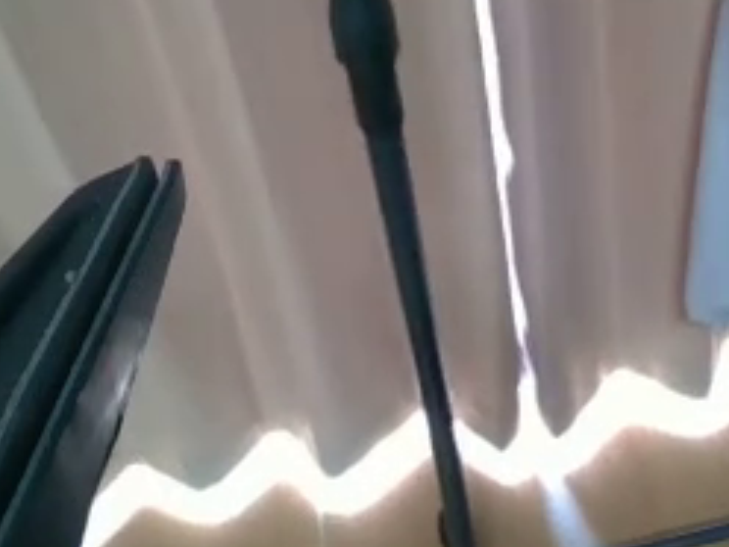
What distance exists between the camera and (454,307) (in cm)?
105.7

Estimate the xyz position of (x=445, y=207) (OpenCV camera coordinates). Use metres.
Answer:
(0.084, -0.068, 0.958)

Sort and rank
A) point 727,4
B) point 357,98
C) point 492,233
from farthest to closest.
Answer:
point 492,233 > point 727,4 > point 357,98

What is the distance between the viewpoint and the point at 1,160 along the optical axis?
0.890m

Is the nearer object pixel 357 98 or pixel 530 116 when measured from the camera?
pixel 357 98

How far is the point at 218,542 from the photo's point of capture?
3.976 ft

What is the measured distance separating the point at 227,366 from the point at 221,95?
0.386 meters

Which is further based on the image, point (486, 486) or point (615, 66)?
point (486, 486)

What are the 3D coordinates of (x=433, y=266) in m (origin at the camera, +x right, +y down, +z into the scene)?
(0.077, -0.010, 1.027)

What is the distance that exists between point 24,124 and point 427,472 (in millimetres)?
642

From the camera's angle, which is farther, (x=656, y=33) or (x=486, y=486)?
(x=486, y=486)

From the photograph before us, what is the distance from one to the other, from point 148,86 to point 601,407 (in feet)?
2.225

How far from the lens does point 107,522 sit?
125.8cm

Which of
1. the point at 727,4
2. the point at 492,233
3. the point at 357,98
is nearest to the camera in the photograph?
the point at 357,98

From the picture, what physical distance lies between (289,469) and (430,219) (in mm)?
438

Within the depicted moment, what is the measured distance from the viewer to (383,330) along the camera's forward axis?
1114 mm

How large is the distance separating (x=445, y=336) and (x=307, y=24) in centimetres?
41.6

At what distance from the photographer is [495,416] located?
1.165 meters

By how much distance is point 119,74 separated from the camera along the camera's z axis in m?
0.852

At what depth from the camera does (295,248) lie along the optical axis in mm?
981

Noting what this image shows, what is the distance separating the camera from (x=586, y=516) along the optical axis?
1.129 m

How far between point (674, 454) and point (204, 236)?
62.2 centimetres

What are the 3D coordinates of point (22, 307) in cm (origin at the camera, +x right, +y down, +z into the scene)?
(-3.5, 0.3, 10.2)
